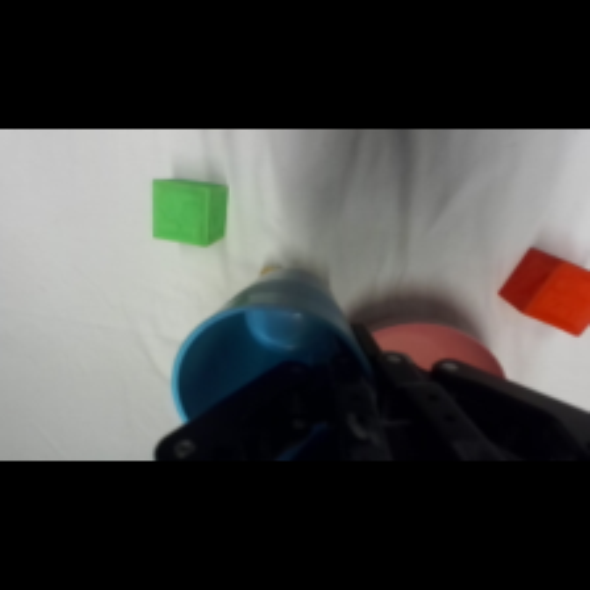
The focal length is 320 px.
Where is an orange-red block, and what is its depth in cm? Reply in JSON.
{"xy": [551, 291], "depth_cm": 28.0}
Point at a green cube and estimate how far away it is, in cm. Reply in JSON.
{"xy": [188, 212], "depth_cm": 30.6}
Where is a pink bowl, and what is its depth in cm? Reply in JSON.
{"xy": [435, 346], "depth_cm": 36.2}
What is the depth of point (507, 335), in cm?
35.2
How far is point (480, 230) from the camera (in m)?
0.319
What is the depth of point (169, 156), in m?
0.339
